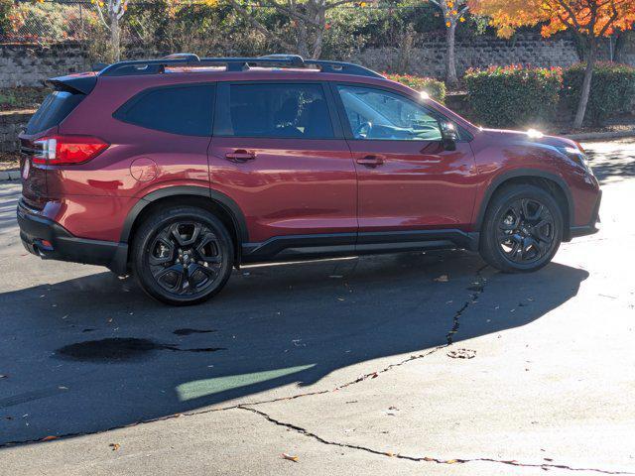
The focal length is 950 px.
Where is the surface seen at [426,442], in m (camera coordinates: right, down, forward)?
(0.54, 1.03, 4.79)

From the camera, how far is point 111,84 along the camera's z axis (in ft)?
24.6

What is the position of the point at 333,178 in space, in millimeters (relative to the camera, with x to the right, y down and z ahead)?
(134, -482, 7805)

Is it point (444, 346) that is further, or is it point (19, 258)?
point (19, 258)

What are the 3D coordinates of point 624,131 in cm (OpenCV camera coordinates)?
(804, -279, 2500)

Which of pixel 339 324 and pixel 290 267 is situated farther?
pixel 290 267

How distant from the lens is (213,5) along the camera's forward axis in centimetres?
2669

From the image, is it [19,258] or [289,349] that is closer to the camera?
[289,349]

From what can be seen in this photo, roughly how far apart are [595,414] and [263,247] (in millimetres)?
3320

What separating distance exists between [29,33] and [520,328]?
72.1 feet

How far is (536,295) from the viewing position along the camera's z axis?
25.8 ft

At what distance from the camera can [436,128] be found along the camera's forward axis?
8.30 metres

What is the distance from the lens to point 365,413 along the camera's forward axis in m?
5.23

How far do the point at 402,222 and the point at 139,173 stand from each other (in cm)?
226

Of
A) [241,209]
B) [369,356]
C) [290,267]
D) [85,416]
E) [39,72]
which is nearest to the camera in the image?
[85,416]

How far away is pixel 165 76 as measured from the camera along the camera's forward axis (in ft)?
25.1

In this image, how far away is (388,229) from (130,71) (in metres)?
2.48

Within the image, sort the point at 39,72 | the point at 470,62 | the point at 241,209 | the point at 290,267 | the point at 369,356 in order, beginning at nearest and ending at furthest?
the point at 369,356 < the point at 241,209 < the point at 290,267 < the point at 39,72 < the point at 470,62

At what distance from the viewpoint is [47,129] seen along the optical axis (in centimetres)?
738

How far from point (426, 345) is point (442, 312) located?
897 mm

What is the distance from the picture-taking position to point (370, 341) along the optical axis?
6.59 meters

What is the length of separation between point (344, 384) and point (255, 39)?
23.8 m

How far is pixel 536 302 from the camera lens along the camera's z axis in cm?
761
